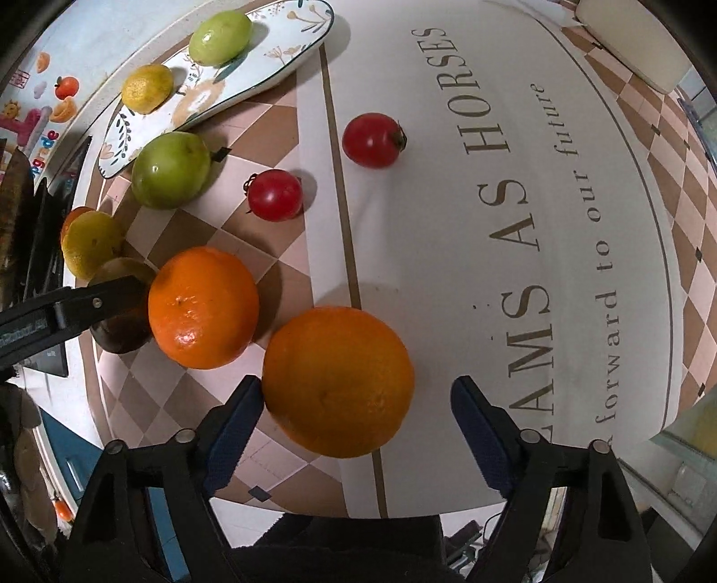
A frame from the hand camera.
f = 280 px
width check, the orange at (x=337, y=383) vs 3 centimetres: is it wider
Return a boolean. true
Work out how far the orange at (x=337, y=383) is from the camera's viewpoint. approx. 9.0 centimetres
